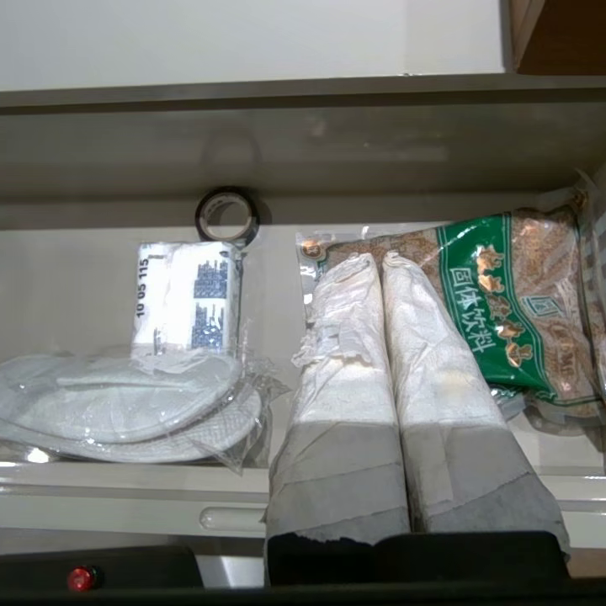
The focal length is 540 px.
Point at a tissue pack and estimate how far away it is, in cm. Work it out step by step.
Pixel: (187, 294)
Endpoints: (136, 295), (240, 300)
Span in pixels = √((240 - 136)² + (300 - 295)²) = 104 px
Actual span ≈ 9.3 cm
Depth = focal length · actual span / span in pixels = 540 · 9.3 / 104 = 48.3 cm
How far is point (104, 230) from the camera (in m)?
0.549
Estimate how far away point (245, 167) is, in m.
0.480
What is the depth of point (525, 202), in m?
0.515
